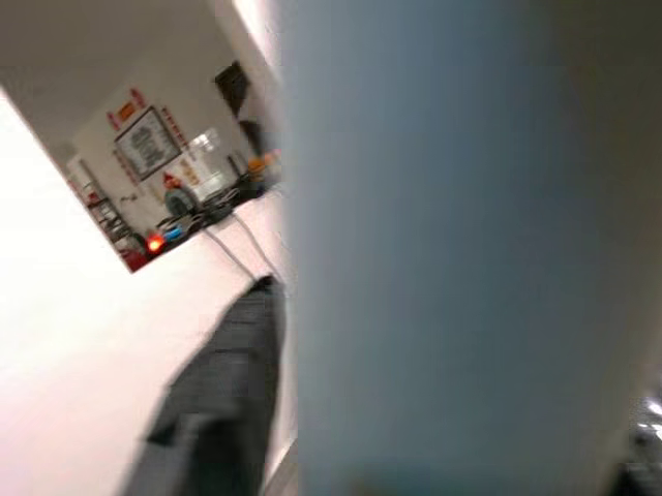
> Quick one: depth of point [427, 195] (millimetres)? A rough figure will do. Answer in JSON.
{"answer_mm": 49}
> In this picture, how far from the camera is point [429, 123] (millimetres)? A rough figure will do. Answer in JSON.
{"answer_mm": 47}
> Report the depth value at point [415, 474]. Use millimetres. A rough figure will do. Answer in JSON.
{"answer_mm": 63}
